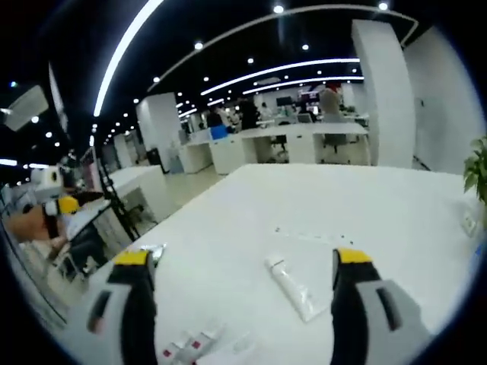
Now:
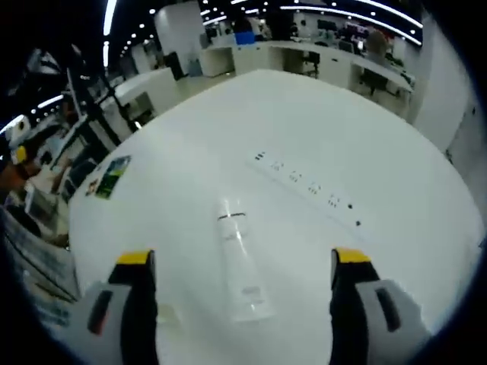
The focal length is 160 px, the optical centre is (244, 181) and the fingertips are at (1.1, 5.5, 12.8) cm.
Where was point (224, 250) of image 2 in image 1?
[281, 283]
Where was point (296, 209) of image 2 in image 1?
[312, 249]
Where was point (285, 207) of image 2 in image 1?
[306, 250]
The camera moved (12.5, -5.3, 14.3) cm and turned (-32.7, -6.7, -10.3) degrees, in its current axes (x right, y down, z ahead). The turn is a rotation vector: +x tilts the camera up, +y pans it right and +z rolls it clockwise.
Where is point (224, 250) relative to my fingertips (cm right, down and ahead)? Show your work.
Match in image 1: (281, 283)
Lens distortion: too large to triangulate
Depth ≈ 21.6 cm
Right of the camera ≈ -2.8 cm
Down from the camera ≈ 10.1 cm
Offset = (right, down, depth) − fingertips = (-2.8, 10.1, 21.6) − (1.1, 5.5, 12.8) = (-3.9, 4.6, 8.8) cm
Between the fingers? no
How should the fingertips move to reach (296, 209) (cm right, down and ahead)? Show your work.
Match in image 1: (312, 249)
Lens distortion: too large to triangulate
Depth ≈ 24.1 cm
Right of the camera ≈ 8.3 cm
Down from the camera ≈ 4.5 cm
Offset = (right, down, depth) − fingertips = (8.3, 4.5, 24.1) − (1.1, 5.5, 12.8) = (7.2, -1.0, 11.3) cm
Between the fingers? no
